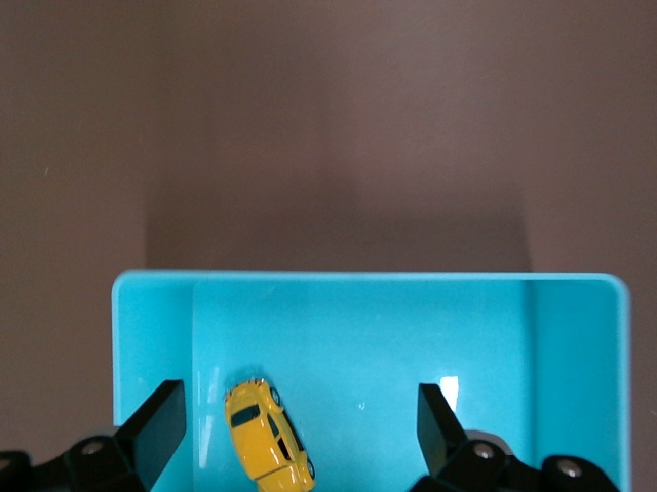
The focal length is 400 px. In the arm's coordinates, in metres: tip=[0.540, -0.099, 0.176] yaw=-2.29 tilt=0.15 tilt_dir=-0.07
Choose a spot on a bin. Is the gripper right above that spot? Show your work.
Bin: at (574, 338)
Where the gripper would land: (336, 317)
Gap right in the picture ≈ 0.172 m
Gap up in the picture ≈ -0.007 m
Picture right, in the arm's axes = (cos(yaw), sin(yaw)) = (cos(-2.29), sin(-2.29)) = (-0.659, -0.752)
Picture up, in the arm's axes = (-sin(yaw), cos(yaw)) = (0.752, -0.659)
Move = gap right * picture right + gap up * picture up = 0.172 * (-0.659, -0.752) + (-0.007) * (0.752, -0.659) = (-0.119, -0.125) m
Goal = tip + move = (0.540, -0.099) + (-0.119, -0.125) = (0.421, -0.224) m
Distance to move = sqrt((-0.119)^2 + (-0.125)^2) = 0.173 m
Lined up (within 0.02 m)? 0.173 >= 0.02, so no
